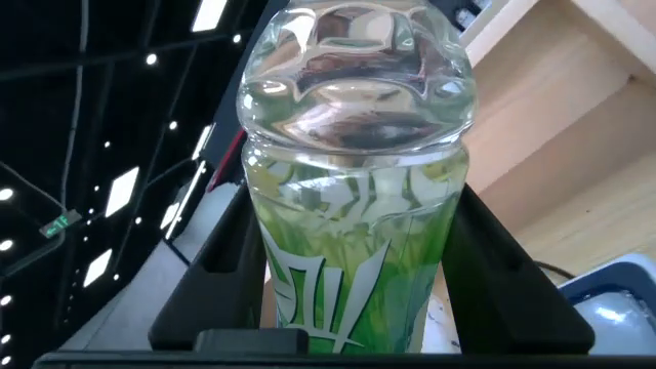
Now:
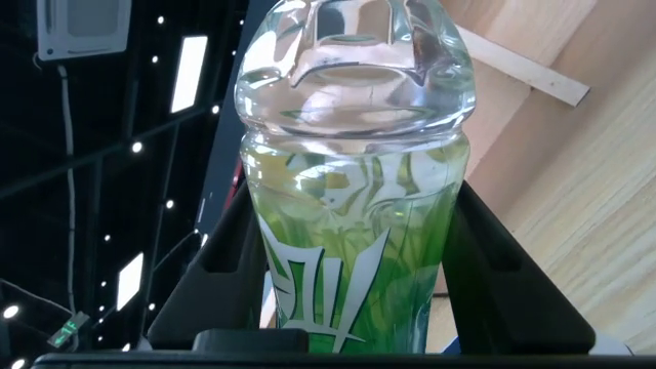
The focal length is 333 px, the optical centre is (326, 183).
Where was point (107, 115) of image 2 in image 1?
[126, 17]
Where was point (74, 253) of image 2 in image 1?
[72, 153]
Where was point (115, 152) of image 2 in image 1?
[128, 59]
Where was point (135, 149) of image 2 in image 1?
[149, 60]
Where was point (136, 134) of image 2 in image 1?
[153, 46]
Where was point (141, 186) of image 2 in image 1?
[149, 100]
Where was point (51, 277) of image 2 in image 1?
[47, 171]
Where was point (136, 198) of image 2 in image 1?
[142, 111]
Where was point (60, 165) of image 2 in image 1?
[70, 60]
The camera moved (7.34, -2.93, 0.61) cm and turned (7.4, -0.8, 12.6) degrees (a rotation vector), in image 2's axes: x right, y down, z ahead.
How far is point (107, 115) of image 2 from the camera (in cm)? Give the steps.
In image 1: (126, 17)
Lens distortion: small
Corrected for the turn = (126, 17) rotated by (-7.4, 0.8, -12.6) degrees = (116, 112)
Parallax in x = 116 - 107 = 9 px, too small to triangulate
Estimated depth ≈ 276.1 cm
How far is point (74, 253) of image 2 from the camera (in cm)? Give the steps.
In image 1: (72, 153)
Lens distortion: small
Corrected for the turn = (72, 153) rotated by (-7.4, 0.8, -12.6) degrees = (82, 251)
Parallax in x = 82 - 74 = 8 px, too small to triangulate
Estimated depth ≈ 313.6 cm
